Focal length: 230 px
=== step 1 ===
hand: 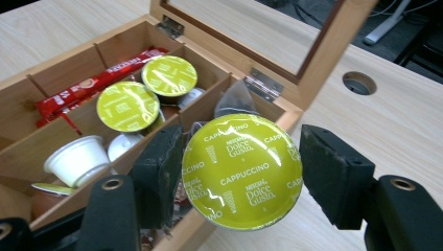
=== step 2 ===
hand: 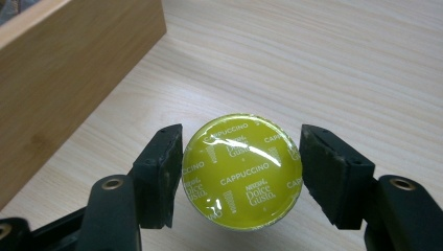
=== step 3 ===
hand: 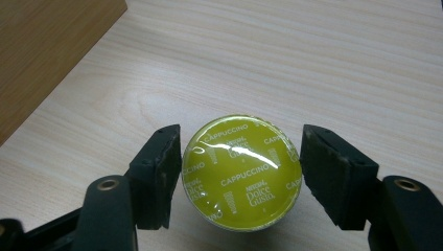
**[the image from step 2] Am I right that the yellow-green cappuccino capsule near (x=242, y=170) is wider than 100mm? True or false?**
false

